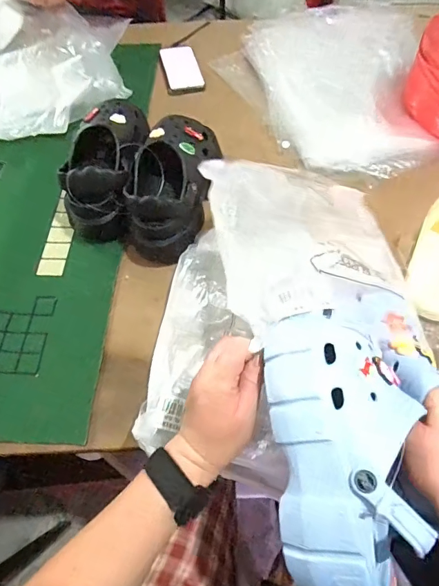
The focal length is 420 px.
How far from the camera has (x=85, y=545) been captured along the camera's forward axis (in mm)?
355

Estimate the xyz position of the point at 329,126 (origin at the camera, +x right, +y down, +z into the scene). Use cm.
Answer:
(18.5, -28.0, 70.4)

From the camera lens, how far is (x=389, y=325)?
16.79 inches

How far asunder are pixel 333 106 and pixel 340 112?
0.057 feet

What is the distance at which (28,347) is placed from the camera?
55.7cm

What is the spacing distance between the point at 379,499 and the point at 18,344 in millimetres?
464

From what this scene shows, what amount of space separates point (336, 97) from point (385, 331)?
0.458 meters

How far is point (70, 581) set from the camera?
1.122ft

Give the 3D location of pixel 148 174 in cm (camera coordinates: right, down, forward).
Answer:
(-9.9, -16.6, 58.9)

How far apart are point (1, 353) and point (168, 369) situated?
0.221m

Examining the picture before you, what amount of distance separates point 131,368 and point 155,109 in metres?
0.518

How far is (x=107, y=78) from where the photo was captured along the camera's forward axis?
2.492 feet

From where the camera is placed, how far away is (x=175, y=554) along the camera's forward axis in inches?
20.86

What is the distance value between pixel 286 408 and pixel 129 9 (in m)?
1.053

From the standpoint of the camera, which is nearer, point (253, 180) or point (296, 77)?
point (253, 180)

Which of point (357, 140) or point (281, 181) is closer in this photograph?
point (281, 181)

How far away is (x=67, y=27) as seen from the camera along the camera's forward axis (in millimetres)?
825

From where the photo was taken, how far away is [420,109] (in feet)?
2.489

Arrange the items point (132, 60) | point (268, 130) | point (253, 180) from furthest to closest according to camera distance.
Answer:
point (132, 60) > point (268, 130) > point (253, 180)

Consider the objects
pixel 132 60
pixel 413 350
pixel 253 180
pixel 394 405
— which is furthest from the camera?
pixel 132 60

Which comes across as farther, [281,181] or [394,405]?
[281,181]

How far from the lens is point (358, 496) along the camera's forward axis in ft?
1.036

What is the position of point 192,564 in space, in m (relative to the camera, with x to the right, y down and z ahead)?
(-0.033, 0.342, 0.527)
